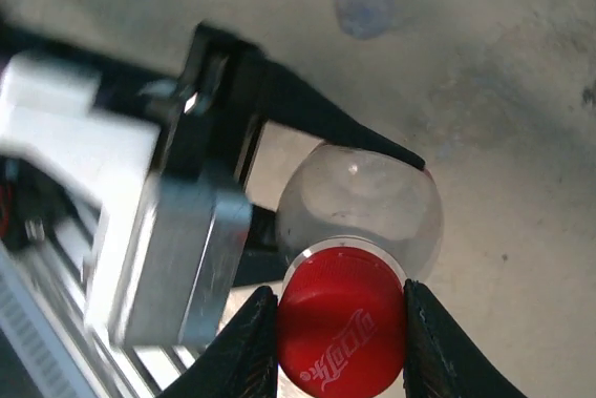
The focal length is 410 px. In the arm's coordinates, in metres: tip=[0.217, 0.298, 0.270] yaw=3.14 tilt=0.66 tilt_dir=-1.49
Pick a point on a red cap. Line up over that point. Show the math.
Red cap: at (341, 323)
Spot straight below the gripper: (342, 305)
Gap right in the image ~ 0.001 m
Gap up in the image ~ -0.001 m
Image right, in the arm's axes = (cos(yaw), sin(yaw)) = (cos(3.14), sin(3.14)) = (-1.000, 0.002)
Image up, in the arm's axes = (-sin(yaw), cos(yaw)) = (-0.002, -1.000)
Move = gap right * image right + gap up * image up = 0.001 * (-1.000, 0.002) + (-0.001) * (-0.002, -1.000) = (-0.001, 0.001) m
New position = tip + move = (0.217, 0.298) + (-0.001, 0.001) = (0.216, 0.299) m
Distance to move = sqrt((-0.001)**2 + 0.001**2) = 0.001 m
Lined up before moving (within 0.02 m)? 0.001 < 0.02, so yes
